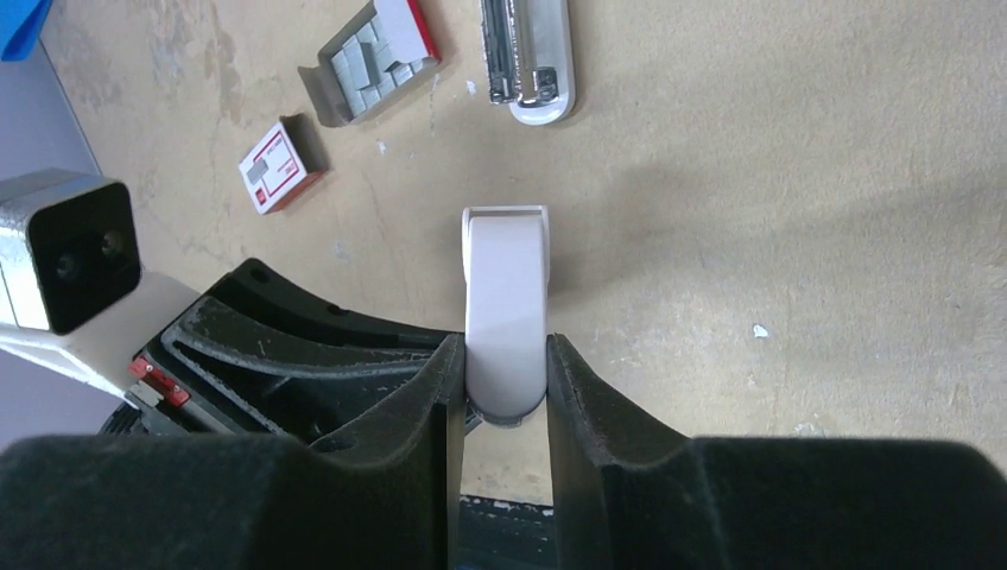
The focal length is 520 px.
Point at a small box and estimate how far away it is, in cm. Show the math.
Position in the image: (282, 166)
Edge pixels: (262, 139), (302, 190)
Apparent span = √((302 - 262)² + (190 - 139)²) = 65 px
Real span ≈ 4.0 cm
Distance = focal length × real span / apparent span = 520 × 4.0 / 65 = 32.0 cm
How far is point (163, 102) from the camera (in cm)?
40.6
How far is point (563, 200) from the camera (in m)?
0.232
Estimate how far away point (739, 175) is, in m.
0.187
